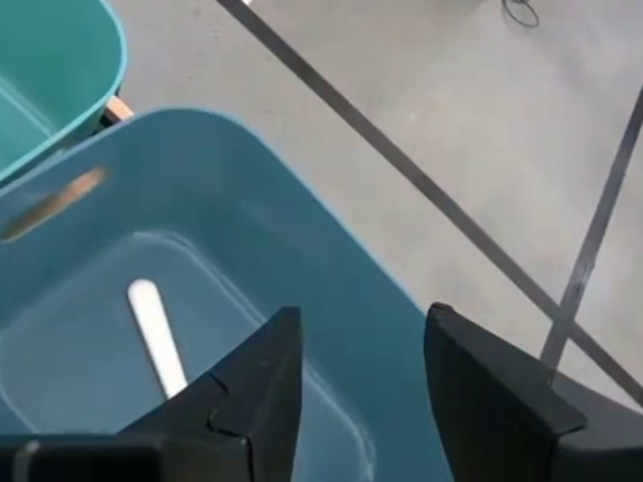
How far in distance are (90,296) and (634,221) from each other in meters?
2.320

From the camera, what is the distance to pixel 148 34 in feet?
4.670

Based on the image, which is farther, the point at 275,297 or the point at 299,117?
the point at 299,117

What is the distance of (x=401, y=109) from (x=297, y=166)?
494 millimetres

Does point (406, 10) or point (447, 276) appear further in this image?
point (406, 10)

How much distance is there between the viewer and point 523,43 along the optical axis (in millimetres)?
2272

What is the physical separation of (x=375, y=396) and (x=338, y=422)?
0.038 meters

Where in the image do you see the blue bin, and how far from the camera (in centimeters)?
(289,218), 29.6 centimeters

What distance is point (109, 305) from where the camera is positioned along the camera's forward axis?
12.75 inches

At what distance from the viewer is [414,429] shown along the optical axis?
12.87 inches

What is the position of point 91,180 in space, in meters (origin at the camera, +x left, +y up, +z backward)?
(0.115, 0.030, -0.263)

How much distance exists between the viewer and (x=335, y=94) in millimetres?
1656

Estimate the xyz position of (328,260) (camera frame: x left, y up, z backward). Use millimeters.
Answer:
(-4, -11, -298)

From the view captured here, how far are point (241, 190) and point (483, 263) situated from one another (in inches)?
58.65

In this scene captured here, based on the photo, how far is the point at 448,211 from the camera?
5.575 feet

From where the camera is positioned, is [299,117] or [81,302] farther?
[299,117]

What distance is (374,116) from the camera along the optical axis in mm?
1703

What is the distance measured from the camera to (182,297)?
13.53 inches
